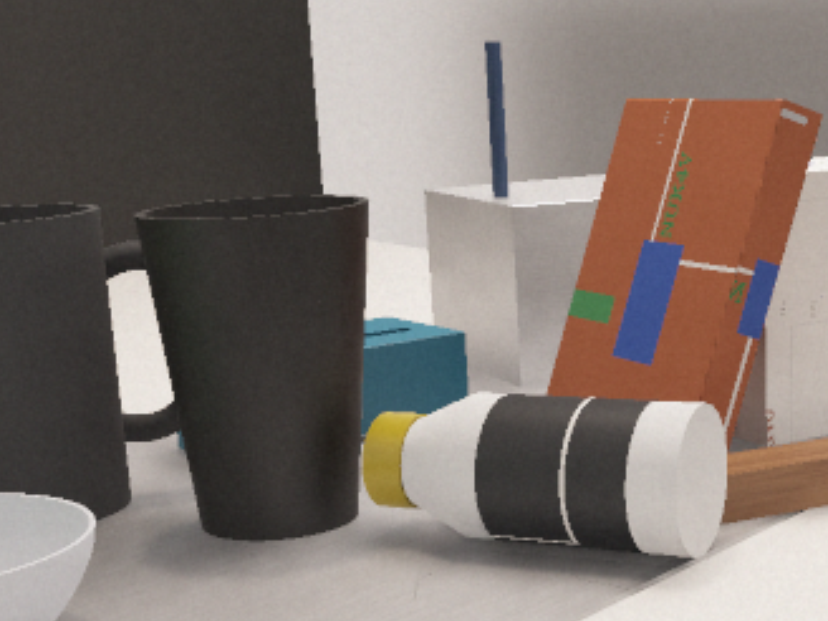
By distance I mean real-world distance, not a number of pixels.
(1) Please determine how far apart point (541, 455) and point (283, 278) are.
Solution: ~95 millimetres
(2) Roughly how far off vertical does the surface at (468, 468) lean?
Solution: ~13°
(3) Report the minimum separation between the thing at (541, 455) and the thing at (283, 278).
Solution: ~12 millimetres
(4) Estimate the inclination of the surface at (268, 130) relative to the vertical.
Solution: ~0°
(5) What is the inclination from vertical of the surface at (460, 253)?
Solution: ~0°
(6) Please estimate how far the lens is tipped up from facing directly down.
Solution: ~81°
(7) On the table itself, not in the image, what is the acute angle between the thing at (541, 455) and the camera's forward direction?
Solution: ~61°
